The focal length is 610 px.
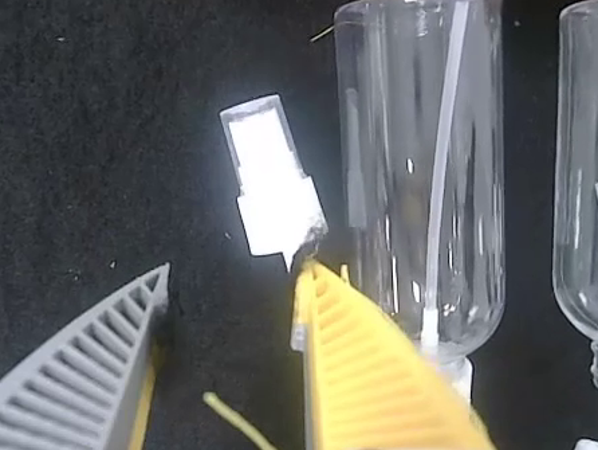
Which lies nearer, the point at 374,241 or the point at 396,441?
the point at 396,441

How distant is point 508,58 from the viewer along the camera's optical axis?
0.614 ft

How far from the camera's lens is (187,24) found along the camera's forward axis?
172mm

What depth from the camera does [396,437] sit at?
0.089 metres

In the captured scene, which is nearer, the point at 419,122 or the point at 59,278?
the point at 419,122

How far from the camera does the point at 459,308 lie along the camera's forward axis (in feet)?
0.555

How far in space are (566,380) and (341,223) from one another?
0.287 ft

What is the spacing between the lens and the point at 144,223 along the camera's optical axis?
178mm

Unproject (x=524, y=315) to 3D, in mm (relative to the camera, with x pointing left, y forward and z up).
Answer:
(-69, 199, -28)

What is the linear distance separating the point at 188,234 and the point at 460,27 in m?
0.093

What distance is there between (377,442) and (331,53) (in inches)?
4.80

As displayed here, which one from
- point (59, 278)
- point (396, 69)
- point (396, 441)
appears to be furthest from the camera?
point (59, 278)

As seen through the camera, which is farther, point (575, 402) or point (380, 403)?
point (575, 402)

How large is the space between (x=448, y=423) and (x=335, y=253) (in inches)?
3.92

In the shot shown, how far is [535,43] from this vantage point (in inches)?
7.38

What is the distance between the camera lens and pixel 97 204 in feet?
0.574

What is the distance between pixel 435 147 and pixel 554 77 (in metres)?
0.062

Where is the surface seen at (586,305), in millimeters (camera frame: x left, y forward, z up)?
(-80, 183, -22)

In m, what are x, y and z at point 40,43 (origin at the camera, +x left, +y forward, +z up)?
(0.074, 0.167, 0.052)

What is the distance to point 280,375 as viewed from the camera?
0.191 metres

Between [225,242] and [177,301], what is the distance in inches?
0.89

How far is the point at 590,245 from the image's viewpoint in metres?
0.178

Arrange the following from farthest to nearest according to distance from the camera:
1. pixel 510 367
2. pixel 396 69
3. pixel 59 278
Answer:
pixel 510 367 > pixel 59 278 > pixel 396 69
